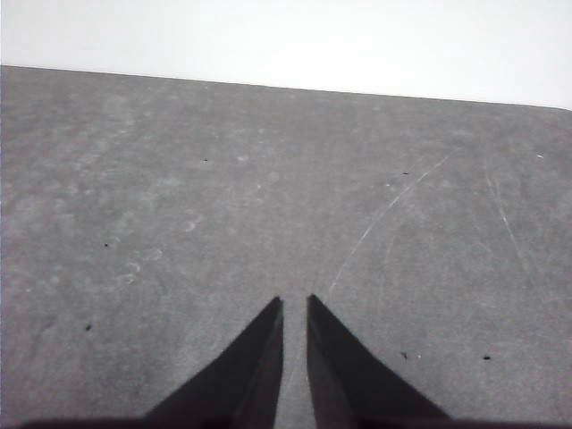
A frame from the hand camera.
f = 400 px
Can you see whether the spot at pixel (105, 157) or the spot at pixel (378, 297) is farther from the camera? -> The spot at pixel (105, 157).
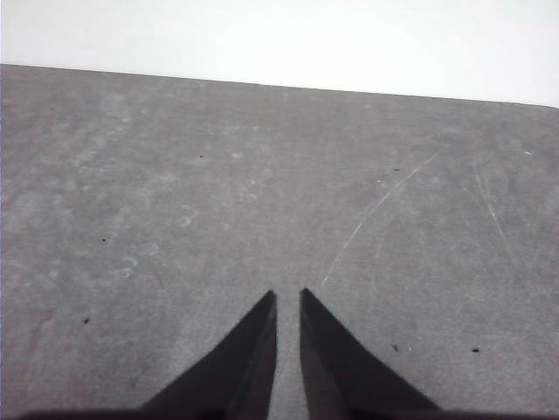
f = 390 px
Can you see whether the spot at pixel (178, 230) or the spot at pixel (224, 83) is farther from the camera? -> The spot at pixel (224, 83).
